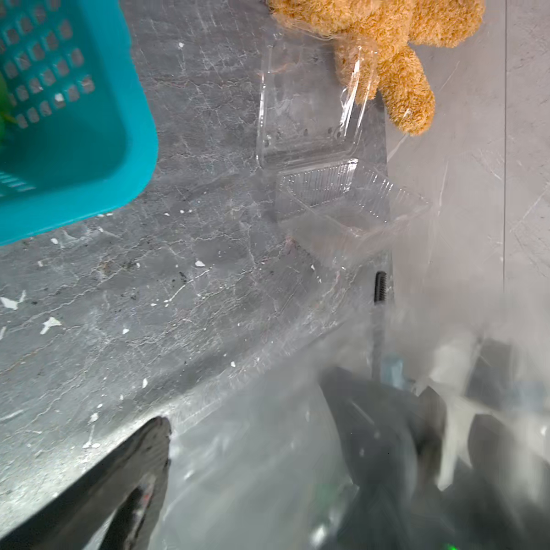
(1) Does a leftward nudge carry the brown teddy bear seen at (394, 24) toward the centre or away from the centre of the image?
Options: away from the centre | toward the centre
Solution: toward the centre
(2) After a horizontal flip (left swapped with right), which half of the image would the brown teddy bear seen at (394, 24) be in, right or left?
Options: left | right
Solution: left
